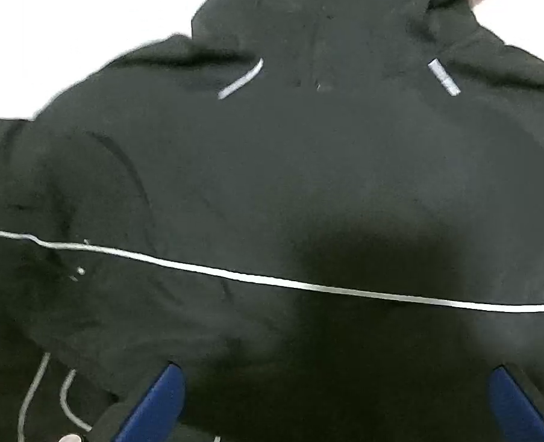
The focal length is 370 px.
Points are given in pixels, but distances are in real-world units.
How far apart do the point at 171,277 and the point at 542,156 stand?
0.226m

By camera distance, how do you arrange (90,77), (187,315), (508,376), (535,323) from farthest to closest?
(90,77), (187,315), (535,323), (508,376)

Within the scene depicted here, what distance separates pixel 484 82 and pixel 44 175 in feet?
1.051

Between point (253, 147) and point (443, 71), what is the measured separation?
0.132m

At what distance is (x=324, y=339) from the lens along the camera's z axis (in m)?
0.169

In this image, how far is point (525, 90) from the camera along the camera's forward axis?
193mm

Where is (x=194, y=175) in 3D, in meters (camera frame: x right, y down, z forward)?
(-0.047, -0.028, 0.220)

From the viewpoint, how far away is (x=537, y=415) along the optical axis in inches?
2.49

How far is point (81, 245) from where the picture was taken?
0.218m

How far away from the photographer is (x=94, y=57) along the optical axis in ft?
1.049

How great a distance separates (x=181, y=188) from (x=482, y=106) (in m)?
0.191

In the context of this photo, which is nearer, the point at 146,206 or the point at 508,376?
the point at 508,376

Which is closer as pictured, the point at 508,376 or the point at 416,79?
the point at 508,376

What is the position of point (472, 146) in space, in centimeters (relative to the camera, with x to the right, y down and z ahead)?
(11.2, -4.6, 18.7)

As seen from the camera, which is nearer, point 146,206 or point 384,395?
point 384,395

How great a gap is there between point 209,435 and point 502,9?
394mm

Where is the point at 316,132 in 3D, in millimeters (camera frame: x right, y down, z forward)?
(25, -52, 213)

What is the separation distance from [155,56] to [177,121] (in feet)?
0.255

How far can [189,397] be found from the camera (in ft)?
0.563

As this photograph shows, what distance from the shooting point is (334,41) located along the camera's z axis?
232 mm

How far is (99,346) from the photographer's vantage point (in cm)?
19.2

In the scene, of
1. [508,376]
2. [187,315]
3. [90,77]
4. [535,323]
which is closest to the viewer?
[508,376]

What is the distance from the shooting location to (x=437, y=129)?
7.73 inches
